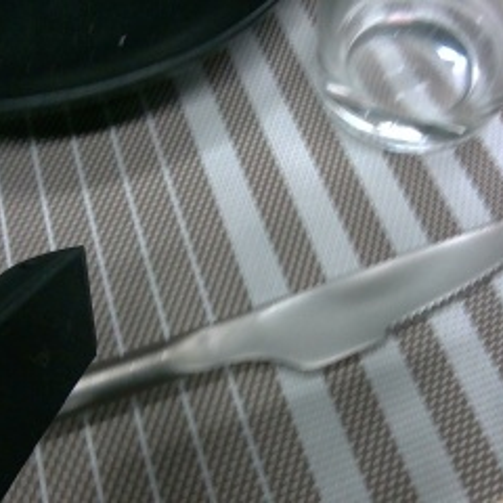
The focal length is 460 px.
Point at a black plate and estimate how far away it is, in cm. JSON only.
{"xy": [19, 42], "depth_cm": 15.3}
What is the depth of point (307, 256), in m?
0.135
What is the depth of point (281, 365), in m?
0.123
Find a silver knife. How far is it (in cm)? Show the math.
Position in the image: (321, 315)
Endpoints: (306, 291), (332, 363)
Size in pixels = sqrt((332 - 306)**2 + (363 - 291)**2) = 77 px
Real size ~ 2.1 cm
Depth = focal length * real size / size in pixels = 460 * 2.1 / 77 = 12.5 cm
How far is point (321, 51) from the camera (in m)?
0.167
